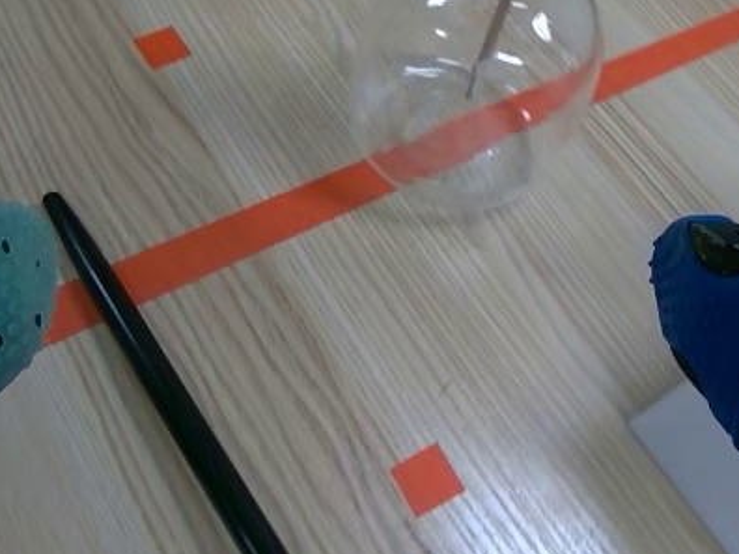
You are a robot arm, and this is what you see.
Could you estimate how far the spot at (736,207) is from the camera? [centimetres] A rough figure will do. 33
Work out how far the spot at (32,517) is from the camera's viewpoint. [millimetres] 235
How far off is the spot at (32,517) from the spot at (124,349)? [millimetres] 56
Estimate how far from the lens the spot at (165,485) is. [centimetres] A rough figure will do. 24
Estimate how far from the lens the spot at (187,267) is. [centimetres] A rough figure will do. 28
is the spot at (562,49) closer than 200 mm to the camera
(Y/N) N
